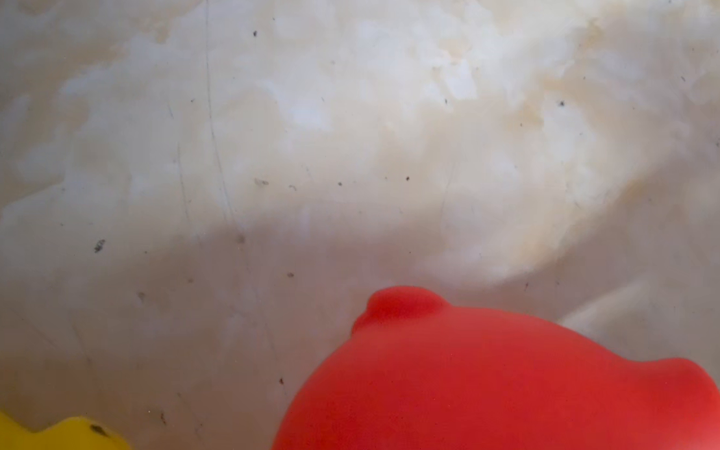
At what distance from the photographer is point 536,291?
0.170m

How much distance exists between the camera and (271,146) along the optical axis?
7.02 inches

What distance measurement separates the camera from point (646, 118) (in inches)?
7.56

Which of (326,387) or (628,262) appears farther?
(628,262)

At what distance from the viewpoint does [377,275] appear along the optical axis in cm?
16.9

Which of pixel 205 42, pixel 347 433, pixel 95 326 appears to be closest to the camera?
pixel 347 433

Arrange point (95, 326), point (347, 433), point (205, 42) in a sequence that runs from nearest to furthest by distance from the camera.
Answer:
point (347, 433) < point (95, 326) < point (205, 42)

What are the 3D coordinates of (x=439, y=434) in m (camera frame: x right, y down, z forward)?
(0.014, 0.034, 0.072)

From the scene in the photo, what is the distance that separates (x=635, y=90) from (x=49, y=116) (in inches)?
9.16

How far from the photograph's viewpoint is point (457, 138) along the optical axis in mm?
184

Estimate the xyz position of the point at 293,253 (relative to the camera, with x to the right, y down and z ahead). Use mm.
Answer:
(-22, 11, 169)

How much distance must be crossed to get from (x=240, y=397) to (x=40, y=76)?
4.66 inches

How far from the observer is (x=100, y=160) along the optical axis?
17.4cm

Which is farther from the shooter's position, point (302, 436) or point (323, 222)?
point (323, 222)

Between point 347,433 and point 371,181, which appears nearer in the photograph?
point 347,433

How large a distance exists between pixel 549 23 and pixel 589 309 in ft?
0.411

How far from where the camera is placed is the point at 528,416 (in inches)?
2.77

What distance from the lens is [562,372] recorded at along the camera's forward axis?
3.00 inches

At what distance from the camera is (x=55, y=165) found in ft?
0.567

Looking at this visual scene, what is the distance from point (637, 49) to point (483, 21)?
80 mm

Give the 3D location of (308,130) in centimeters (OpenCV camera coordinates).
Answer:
(-1.7, -3.2, 18.1)

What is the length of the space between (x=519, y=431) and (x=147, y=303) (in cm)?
13.4

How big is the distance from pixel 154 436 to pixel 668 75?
26.0cm
